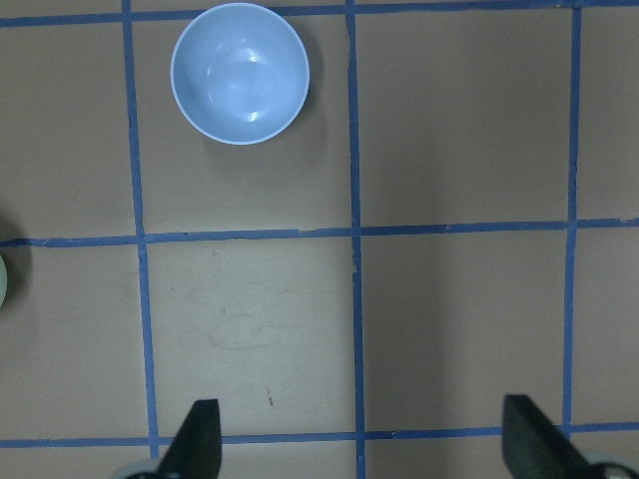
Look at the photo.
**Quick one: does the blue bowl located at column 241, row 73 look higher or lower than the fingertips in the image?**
higher

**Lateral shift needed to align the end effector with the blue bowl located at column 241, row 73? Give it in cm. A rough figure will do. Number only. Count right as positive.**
-10

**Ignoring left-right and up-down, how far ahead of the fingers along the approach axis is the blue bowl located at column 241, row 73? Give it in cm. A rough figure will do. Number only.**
36

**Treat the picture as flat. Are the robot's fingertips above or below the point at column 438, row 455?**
above

